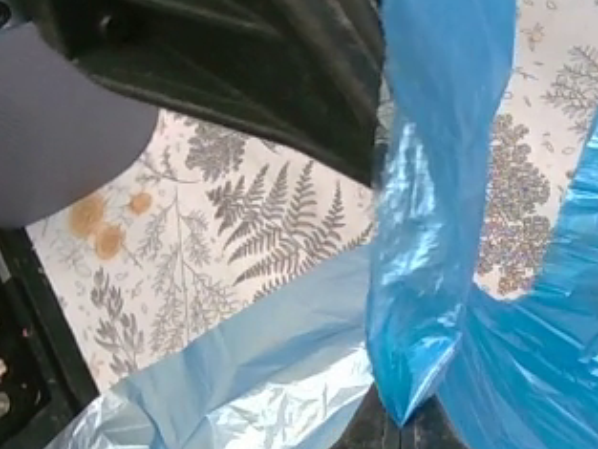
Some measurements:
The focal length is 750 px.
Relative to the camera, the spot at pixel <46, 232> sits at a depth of 65.2 centimetres.
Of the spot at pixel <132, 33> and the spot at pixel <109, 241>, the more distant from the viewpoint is the spot at pixel <109, 241>.
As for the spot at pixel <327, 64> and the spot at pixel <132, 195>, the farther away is the spot at pixel <132, 195>.
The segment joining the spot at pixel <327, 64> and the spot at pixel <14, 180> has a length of 52.7 centimetres.
